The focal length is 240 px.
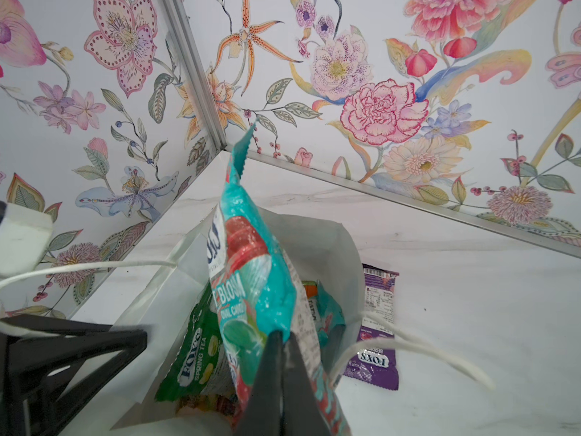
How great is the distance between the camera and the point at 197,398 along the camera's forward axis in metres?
0.25

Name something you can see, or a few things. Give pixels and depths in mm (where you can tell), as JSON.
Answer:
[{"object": "teal Mint Blossom pouch", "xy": [256, 282]}, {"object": "green Spring Tea pouch", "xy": [196, 362], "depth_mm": 240}]

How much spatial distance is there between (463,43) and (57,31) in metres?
0.62

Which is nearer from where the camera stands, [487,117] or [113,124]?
[487,117]

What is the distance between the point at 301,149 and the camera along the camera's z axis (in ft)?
2.08

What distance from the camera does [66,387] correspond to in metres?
0.17

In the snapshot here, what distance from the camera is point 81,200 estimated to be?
46.0cm

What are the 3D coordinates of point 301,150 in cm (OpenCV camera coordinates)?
(2.7, -16.7, 63.5)

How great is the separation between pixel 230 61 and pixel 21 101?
0.37m

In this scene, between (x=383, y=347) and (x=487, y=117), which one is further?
(x=487, y=117)

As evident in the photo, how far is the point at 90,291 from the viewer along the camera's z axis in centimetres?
53.5

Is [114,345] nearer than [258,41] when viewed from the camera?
Yes

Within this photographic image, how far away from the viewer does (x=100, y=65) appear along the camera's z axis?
16.30 inches

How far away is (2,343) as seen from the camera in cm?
13.5

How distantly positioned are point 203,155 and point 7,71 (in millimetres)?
427

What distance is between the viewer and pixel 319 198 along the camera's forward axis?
22.71 inches

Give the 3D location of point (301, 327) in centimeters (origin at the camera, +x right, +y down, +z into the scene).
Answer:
(0.4, 3.9, 9.5)

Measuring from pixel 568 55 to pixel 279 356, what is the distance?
50.5 cm
